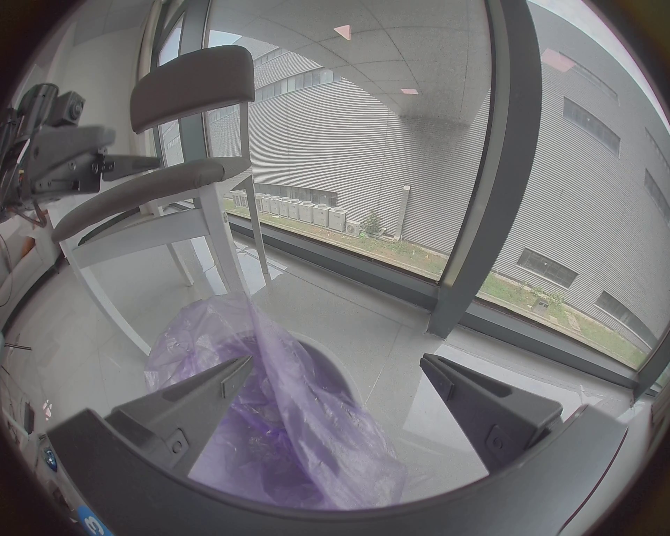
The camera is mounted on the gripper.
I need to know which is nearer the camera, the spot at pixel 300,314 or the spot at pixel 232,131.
the spot at pixel 300,314
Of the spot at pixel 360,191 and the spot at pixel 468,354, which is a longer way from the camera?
the spot at pixel 360,191
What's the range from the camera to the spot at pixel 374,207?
approx. 58.9cm
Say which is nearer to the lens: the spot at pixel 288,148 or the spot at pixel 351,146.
the spot at pixel 351,146
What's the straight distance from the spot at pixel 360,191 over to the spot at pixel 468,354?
approx. 61.9cm
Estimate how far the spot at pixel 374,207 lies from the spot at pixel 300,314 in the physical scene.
approx. 42.8cm
